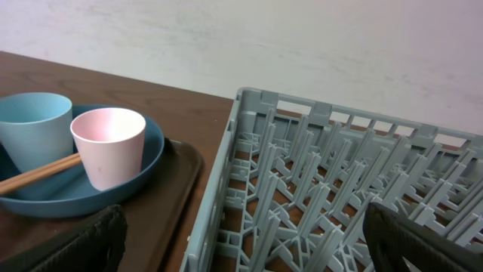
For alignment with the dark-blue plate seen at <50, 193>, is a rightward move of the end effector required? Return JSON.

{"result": false}

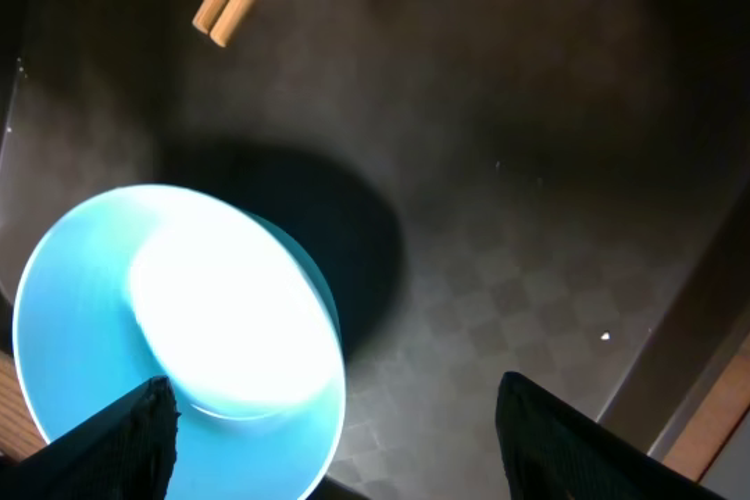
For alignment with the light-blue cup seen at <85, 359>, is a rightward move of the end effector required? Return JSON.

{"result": false}

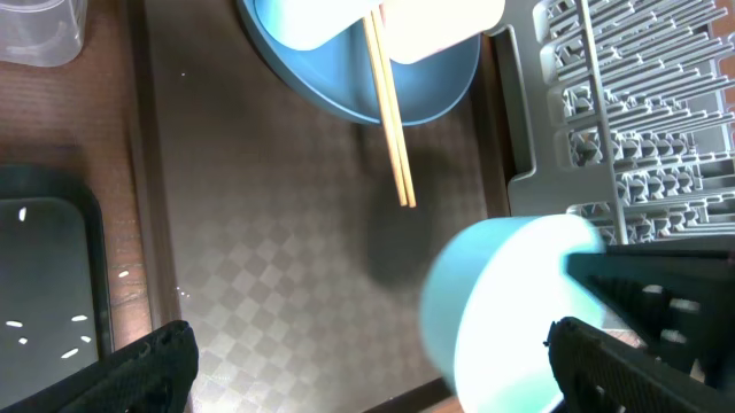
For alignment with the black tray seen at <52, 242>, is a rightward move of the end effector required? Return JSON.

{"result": false}

